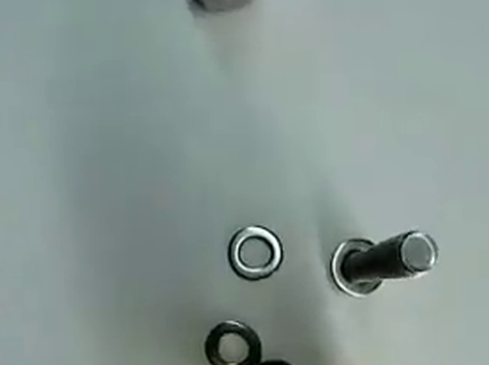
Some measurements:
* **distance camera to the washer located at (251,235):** 5.3 inches
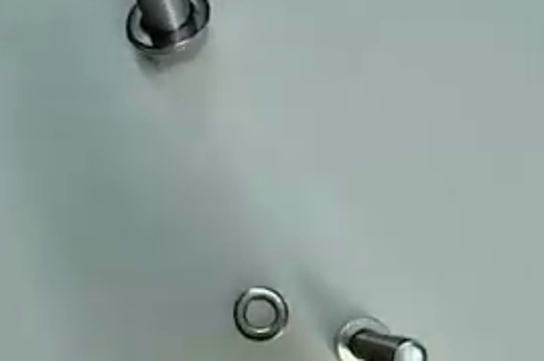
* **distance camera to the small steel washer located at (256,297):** 6.2 inches
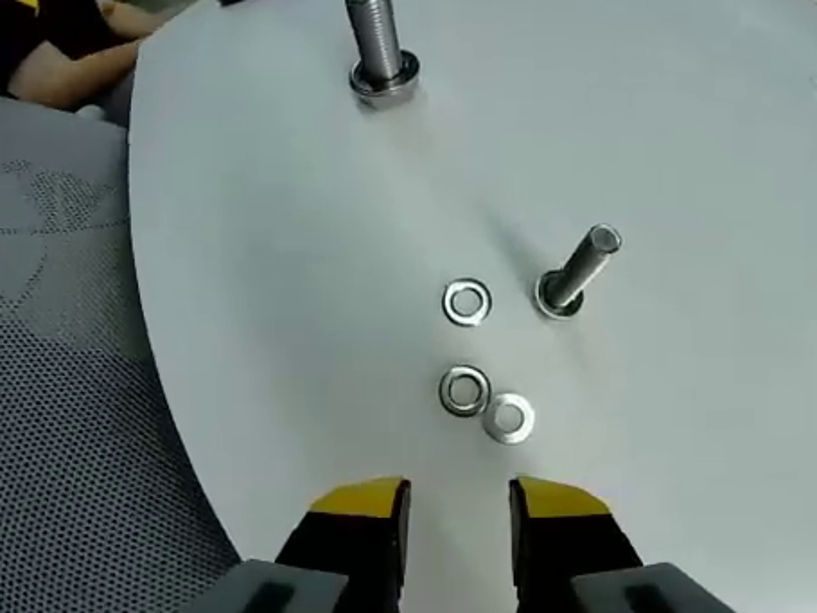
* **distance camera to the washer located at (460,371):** 5.7 inches
